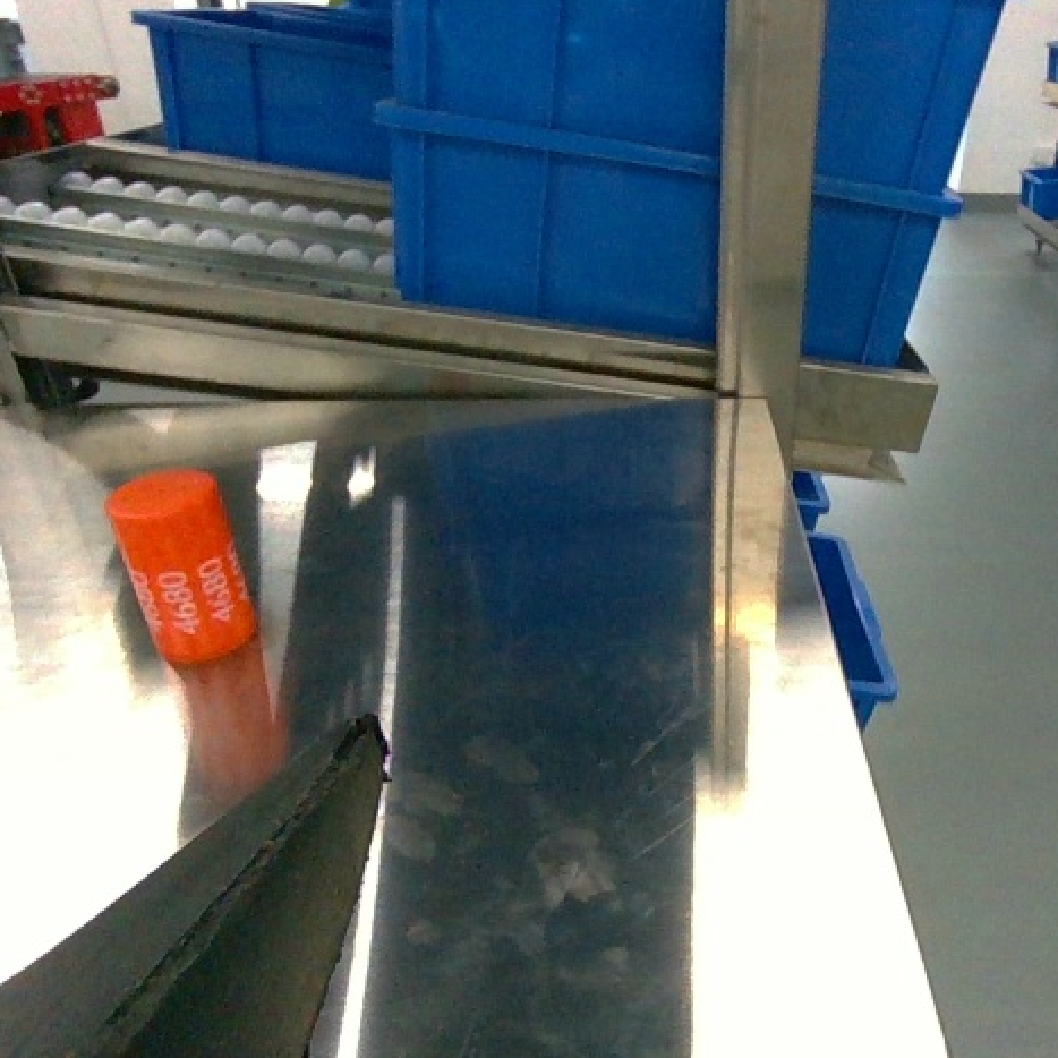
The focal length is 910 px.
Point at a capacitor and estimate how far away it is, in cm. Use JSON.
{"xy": [182, 565], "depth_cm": 41.1}
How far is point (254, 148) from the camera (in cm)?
116.5
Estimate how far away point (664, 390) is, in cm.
75.8
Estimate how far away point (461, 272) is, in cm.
78.8
